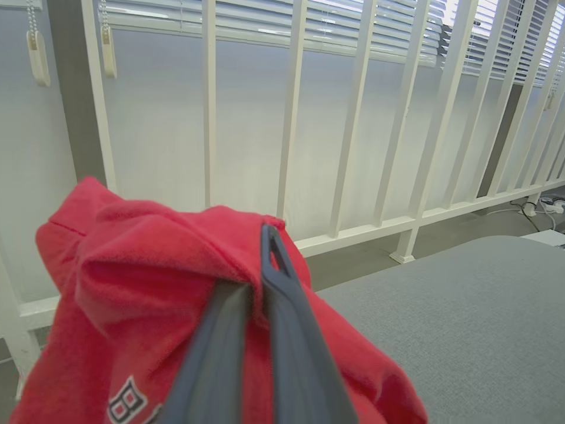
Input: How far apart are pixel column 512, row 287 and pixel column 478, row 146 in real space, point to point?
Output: About 95.7 cm
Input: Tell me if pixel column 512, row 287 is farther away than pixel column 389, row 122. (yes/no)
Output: No
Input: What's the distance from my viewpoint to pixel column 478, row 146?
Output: About 125.9 cm
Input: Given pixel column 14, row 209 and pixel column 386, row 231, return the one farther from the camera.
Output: Pixel column 386, row 231
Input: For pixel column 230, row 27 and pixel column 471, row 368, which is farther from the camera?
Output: Pixel column 230, row 27
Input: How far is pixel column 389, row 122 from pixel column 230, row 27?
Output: About 58.6 cm
